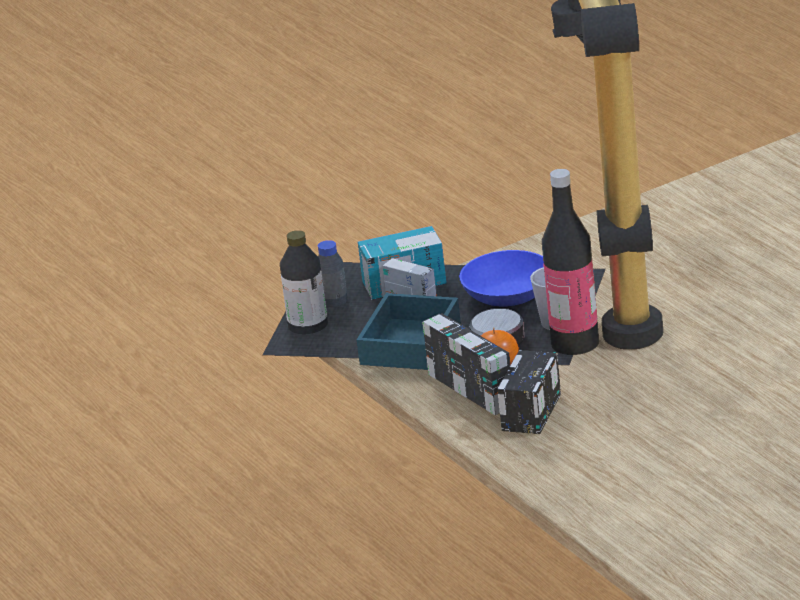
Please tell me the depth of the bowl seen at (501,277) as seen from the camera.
17.6 ft

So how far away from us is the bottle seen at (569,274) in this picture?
16.6 ft

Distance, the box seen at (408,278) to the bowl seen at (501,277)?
0.6 ft

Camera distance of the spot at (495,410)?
16.4 ft

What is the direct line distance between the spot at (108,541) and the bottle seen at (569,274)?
4.1 ft

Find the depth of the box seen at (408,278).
17.3 ft

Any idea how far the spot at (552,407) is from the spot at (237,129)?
8.2 ft

